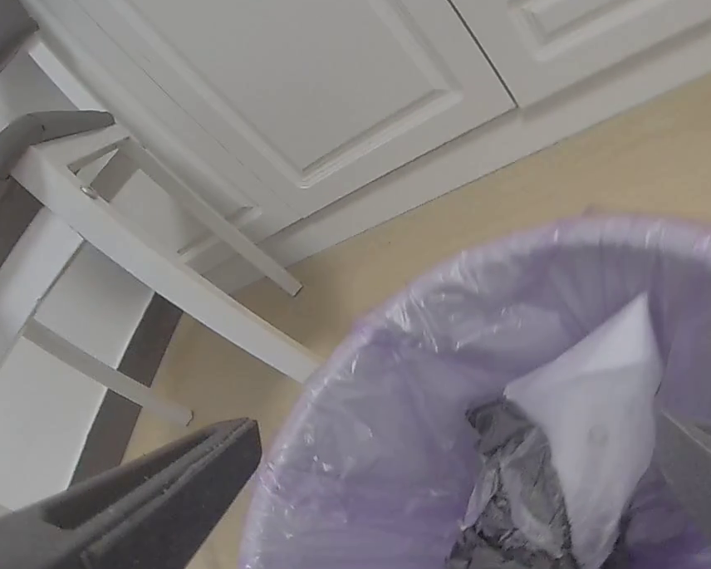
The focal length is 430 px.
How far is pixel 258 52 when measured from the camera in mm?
498

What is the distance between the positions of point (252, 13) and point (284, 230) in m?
0.39

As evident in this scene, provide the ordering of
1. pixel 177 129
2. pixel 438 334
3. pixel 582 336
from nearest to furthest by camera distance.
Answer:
pixel 582 336, pixel 438 334, pixel 177 129

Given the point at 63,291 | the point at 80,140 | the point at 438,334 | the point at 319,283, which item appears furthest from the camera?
the point at 63,291

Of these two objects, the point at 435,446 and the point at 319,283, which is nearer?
the point at 435,446

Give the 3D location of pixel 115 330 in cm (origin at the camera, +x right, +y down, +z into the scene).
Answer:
(-58.4, 12.3, 102.2)

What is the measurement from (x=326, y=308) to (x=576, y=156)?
438 mm

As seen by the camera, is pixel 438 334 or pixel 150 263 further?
pixel 150 263

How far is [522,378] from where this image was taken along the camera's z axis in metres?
0.19

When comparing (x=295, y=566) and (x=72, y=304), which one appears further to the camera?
(x=72, y=304)

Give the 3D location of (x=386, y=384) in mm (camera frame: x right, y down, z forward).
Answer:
(14, 46, 202)

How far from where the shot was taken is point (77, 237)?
0.29 metres

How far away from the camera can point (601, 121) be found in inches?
18.88

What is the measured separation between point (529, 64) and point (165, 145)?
0.56 meters

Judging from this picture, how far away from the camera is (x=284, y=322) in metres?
0.77

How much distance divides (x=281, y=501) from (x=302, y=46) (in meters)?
0.48

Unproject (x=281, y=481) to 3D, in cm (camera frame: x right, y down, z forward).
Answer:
(-3.4, 8.6, 18.6)

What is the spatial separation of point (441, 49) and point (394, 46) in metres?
0.06

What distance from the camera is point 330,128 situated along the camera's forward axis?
574 mm

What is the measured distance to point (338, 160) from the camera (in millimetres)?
619

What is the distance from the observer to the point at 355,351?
0.650 ft

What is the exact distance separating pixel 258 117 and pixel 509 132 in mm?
352

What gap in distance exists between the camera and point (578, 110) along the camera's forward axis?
0.47 m
